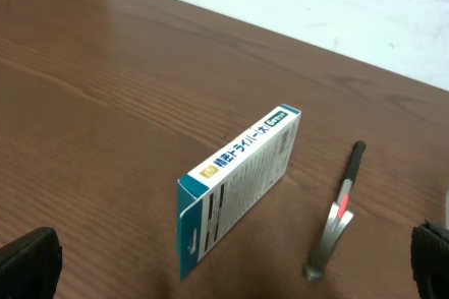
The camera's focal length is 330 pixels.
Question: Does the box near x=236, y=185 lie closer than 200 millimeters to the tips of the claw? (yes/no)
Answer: Yes.

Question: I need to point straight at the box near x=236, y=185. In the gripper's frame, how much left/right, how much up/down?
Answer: Left: 7 millimeters; down: 73 millimeters.

